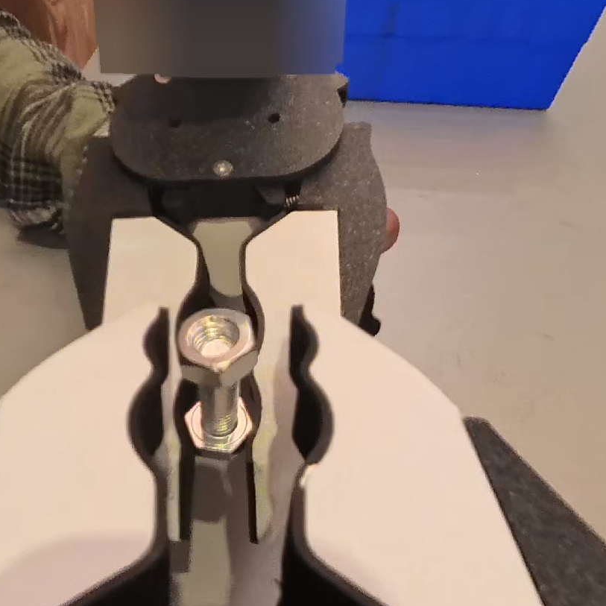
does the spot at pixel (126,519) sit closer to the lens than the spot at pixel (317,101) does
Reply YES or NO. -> YES
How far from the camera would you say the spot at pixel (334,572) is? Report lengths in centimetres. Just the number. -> 6.8
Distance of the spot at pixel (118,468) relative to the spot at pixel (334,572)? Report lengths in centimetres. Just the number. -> 3.2
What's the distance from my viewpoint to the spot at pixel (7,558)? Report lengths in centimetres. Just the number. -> 6.4
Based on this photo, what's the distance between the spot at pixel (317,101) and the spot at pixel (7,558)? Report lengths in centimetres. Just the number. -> 16.1
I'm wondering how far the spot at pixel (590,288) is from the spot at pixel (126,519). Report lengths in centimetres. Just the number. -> 34.0
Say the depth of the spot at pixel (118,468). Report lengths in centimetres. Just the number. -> 7.9
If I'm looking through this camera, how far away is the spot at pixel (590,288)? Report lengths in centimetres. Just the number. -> 35.9
